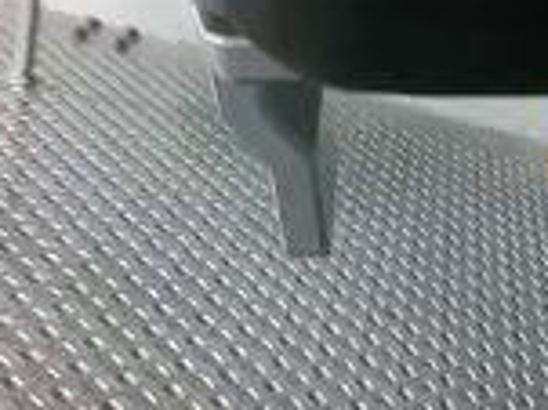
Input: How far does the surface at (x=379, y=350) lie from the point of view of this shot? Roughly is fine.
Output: 21 inches
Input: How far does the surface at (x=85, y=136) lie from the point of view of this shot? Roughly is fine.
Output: 27 inches
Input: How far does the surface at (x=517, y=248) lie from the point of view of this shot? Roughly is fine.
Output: 27 inches
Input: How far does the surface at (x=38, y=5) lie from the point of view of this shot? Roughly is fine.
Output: 28 inches
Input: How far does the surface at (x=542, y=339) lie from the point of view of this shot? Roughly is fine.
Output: 23 inches
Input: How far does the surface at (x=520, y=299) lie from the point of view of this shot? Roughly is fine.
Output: 24 inches
